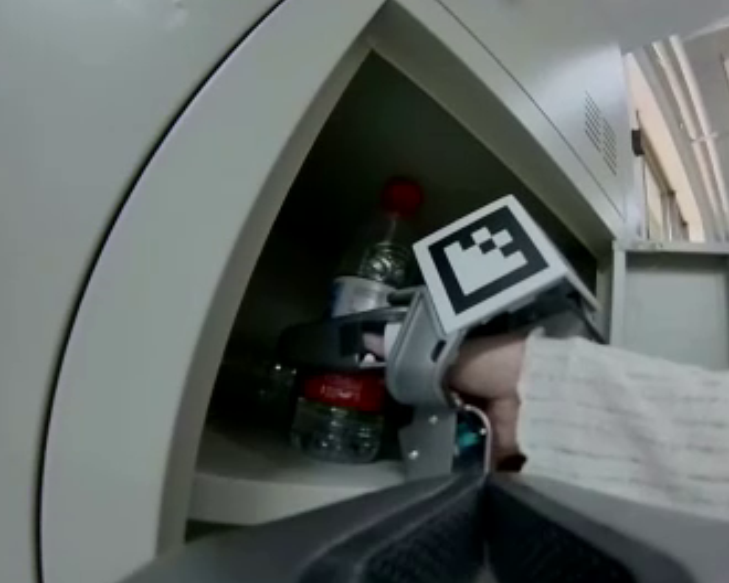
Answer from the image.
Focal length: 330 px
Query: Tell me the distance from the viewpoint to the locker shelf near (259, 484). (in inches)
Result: ~5.3in
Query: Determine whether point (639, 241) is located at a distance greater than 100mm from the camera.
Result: yes
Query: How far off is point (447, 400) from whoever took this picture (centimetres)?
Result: ~14.7cm
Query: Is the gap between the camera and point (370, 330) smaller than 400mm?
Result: yes
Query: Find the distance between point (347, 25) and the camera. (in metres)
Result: ~0.116m
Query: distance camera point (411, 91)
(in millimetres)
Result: ~184mm
